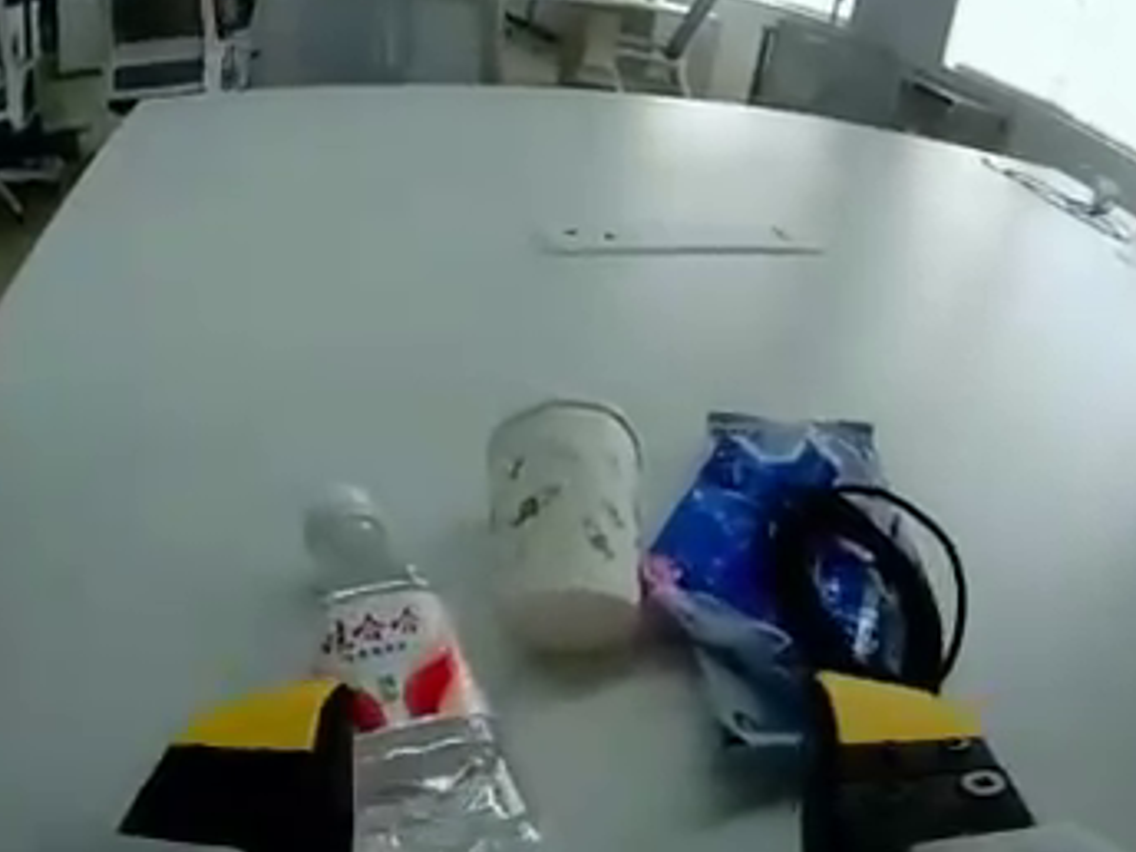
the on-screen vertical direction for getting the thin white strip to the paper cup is down
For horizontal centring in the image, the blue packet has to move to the left.
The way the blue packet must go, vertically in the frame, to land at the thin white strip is up.
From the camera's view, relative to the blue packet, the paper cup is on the left.
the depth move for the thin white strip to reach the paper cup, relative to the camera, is closer
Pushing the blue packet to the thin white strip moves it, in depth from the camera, farther
